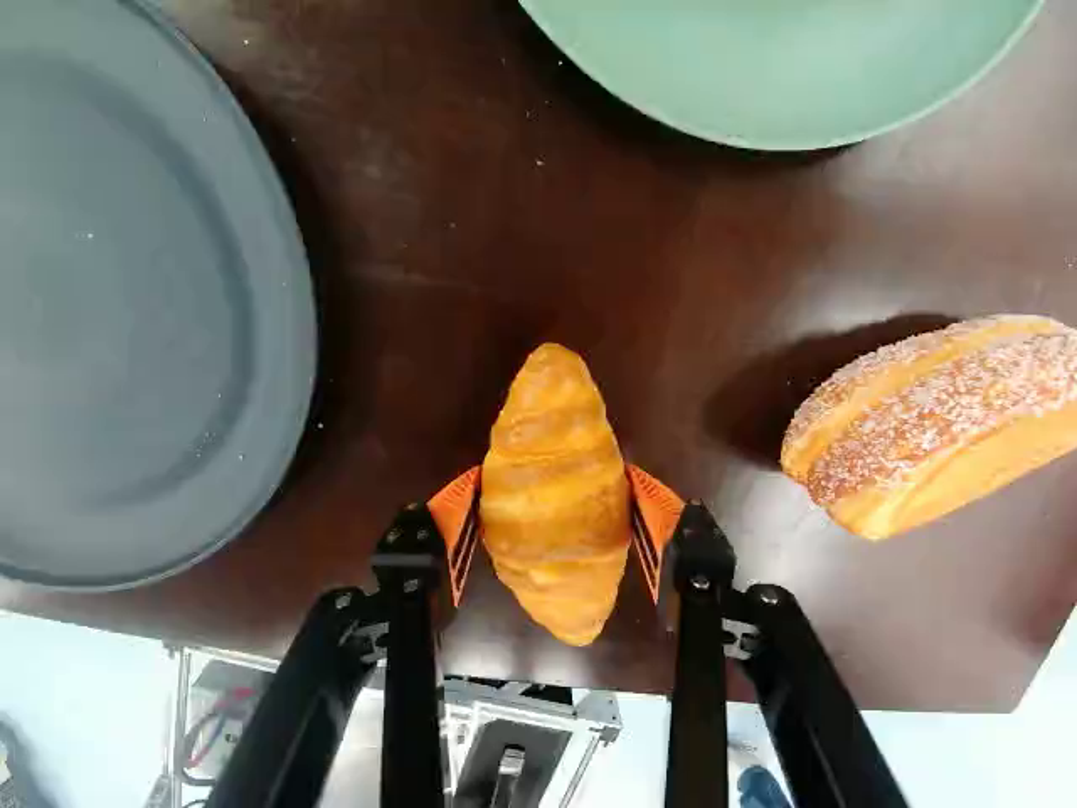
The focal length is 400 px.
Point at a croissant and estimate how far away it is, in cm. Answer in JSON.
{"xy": [556, 483], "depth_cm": 15.4}
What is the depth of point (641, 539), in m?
0.168
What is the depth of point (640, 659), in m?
0.229
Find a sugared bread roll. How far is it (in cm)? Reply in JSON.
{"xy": [936, 419], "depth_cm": 14.3}
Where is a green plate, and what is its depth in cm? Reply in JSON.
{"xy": [753, 74], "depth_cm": 15.3}
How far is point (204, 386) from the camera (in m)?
0.171
